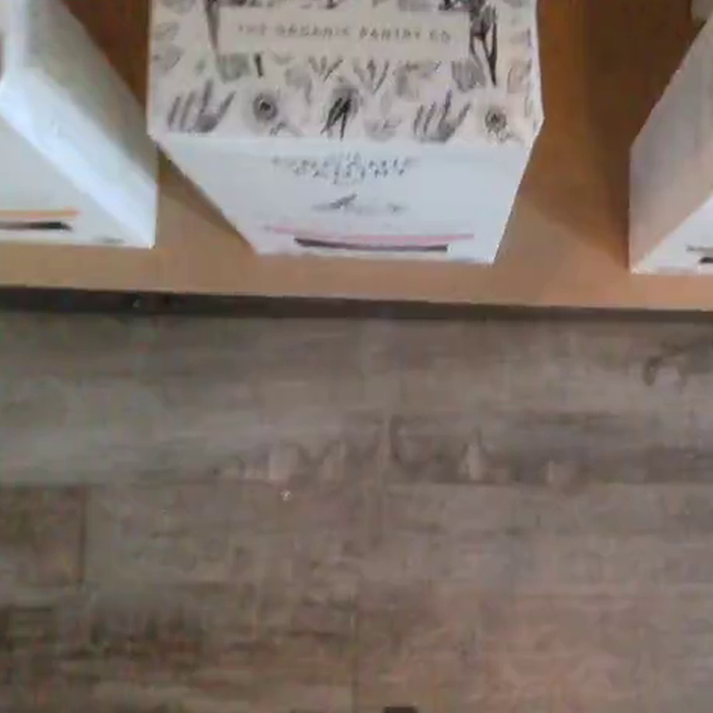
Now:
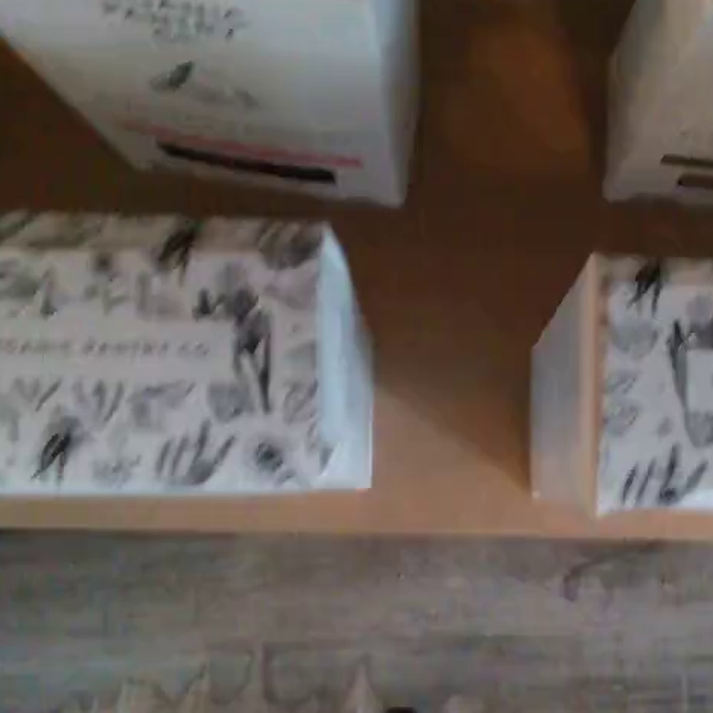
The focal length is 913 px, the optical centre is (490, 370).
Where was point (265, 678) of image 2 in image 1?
[392, 444]
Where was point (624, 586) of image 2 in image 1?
[695, 373]
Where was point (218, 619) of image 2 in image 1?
[351, 395]
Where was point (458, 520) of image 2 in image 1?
[567, 292]
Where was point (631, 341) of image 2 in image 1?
out of view
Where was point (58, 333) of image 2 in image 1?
[339, 22]
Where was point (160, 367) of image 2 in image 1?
[415, 48]
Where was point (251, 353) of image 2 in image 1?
[482, 39]
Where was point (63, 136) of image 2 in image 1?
out of view
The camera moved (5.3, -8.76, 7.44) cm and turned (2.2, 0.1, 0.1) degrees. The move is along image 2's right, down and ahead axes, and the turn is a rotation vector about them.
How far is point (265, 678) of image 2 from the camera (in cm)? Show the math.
In image 1: (392, 444)
Lens distortion: small
With the camera's turn undone = (392, 444) rotated by (-2.2, -0.1, -0.1) degrees = (390, 480)
Parallax in y = 480 - 678 = -198 px
Pixels from centre = 480 - 370 = 110 px
Depth = (focal length * move down - pixels from centre * move ahead) / parallax = (913 * (-8.76) - 110 * 7.44) / (-198) = (-7997.88 - 818.4) / (-198) = -8816.28 / (-198) = 44.5 cm
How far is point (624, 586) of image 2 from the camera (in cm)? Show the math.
In image 1: (695, 373)
Lens distortion: small
With the camera's turn undone = (695, 373) rotated by (-2.2, -0.1, -0.1) degrees = (694, 408)
Parallax in y = 408 - 586 = -178 px
Pixels from centre = 408 - 370 = 38 px
Depth = (focal length * move down - pixels from centre * move ahead) / parallax = (913 * (-8.76) - 38 * 7.44) / (-178) = (-7997.88 - 282.72) / (-178) = -8280.6 / (-178) = 46.5 cm
